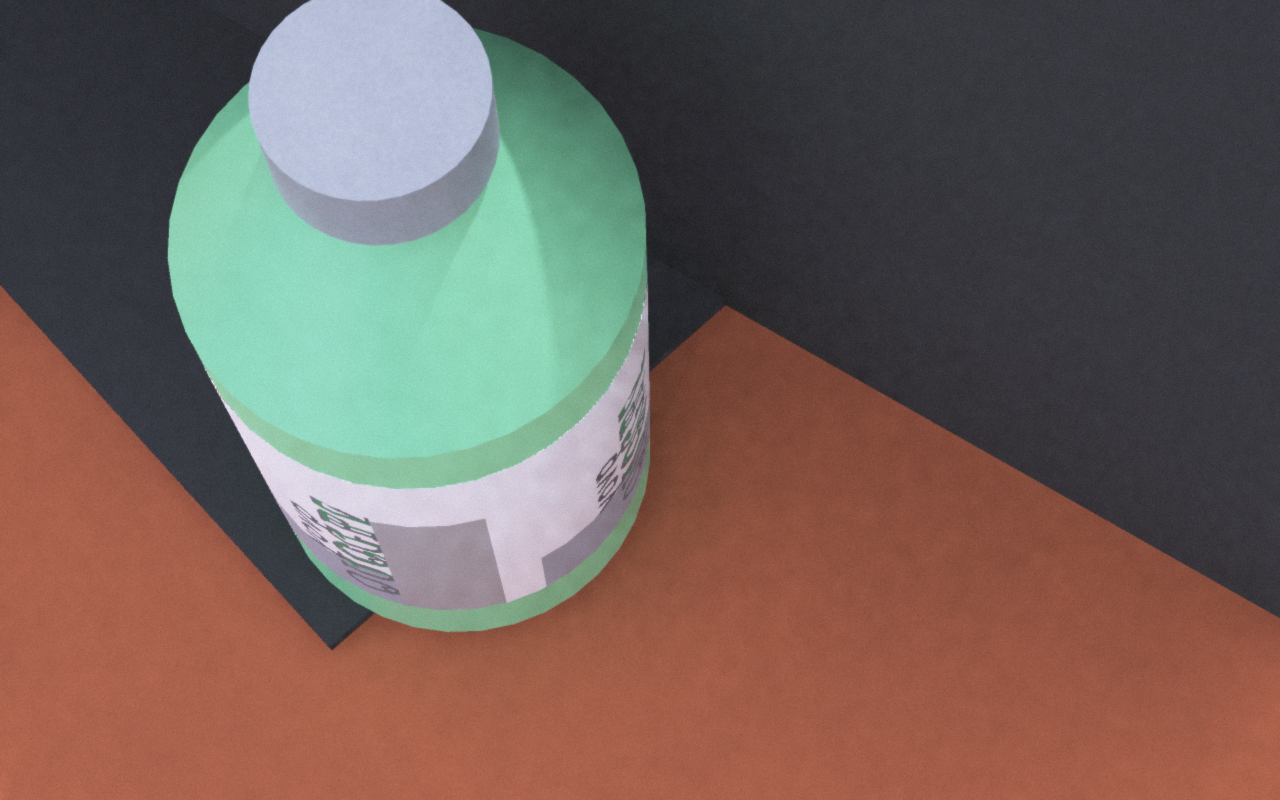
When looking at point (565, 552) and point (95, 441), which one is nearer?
point (565, 552)

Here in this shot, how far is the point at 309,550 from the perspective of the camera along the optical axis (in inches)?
14.85

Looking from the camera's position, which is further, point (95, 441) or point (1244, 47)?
point (95, 441)

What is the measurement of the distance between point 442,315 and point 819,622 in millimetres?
127

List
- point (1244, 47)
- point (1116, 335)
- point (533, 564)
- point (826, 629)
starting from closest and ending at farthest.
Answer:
point (1244, 47) < point (1116, 335) < point (533, 564) < point (826, 629)

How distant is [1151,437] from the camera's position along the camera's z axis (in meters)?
0.35

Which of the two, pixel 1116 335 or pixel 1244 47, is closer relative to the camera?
pixel 1244 47

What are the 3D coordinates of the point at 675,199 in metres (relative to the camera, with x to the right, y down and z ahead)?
(0.006, -0.035, 0.381)

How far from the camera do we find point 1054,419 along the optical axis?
0.37 metres

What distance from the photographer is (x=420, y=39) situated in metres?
0.27

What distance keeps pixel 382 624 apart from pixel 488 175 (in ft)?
0.43

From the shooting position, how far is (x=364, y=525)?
33.0 cm

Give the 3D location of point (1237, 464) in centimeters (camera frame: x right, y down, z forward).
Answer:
(9.4, 1.0, 34.5)

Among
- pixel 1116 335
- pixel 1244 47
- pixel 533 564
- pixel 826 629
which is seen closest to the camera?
pixel 1244 47

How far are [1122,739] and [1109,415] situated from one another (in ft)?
0.20

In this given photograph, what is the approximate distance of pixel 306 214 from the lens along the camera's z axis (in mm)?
275

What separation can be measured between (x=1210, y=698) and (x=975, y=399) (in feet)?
0.22

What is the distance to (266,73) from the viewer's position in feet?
0.89

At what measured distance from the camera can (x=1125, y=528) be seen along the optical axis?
1.288ft

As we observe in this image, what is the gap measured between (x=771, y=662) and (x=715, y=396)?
0.05 m

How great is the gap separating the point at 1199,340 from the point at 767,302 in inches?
3.90

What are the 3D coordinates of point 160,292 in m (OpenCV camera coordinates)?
(-0.089, -0.020, 0.408)

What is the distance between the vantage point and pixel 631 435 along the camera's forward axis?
0.35 meters
